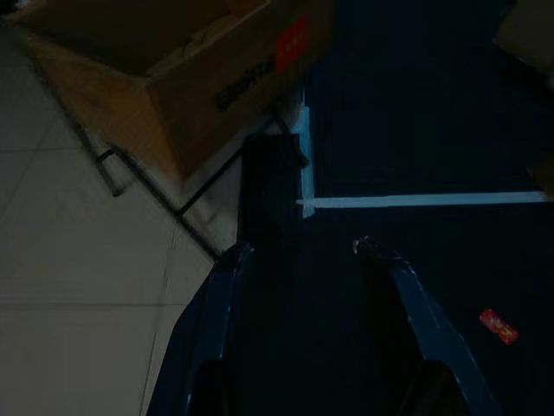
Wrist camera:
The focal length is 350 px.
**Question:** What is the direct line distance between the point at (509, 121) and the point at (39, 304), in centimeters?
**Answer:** 140.0

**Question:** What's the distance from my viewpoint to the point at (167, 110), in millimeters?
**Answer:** 437

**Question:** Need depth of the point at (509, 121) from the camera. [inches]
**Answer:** 42.1

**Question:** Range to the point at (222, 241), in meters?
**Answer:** 0.916

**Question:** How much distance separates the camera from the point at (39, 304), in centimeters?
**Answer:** 87.5

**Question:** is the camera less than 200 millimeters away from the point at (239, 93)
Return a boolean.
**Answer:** false

